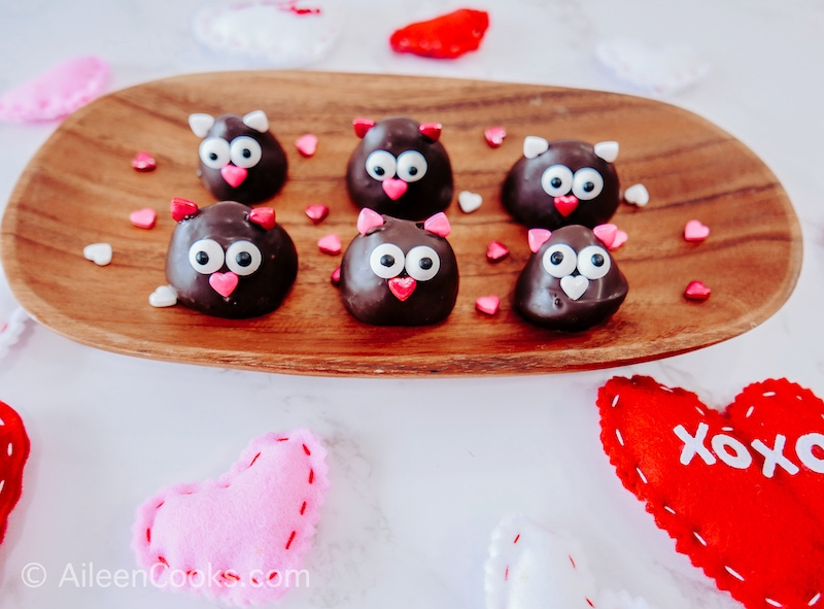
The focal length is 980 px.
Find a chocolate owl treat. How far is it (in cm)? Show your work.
Position in the image: (230, 259)
Endpoints: (172, 236), (292, 283)
Size in the image = √((292 - 172)² + (283 - 236)²) = 129 px
Actual size ≈ 4.2 cm
Distance from the camera = focal length · actual size / size in the image = 980 · 4.2 / 129 = 31.9 cm
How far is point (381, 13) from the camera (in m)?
0.464
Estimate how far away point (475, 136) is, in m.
0.382
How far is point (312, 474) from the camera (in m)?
0.318
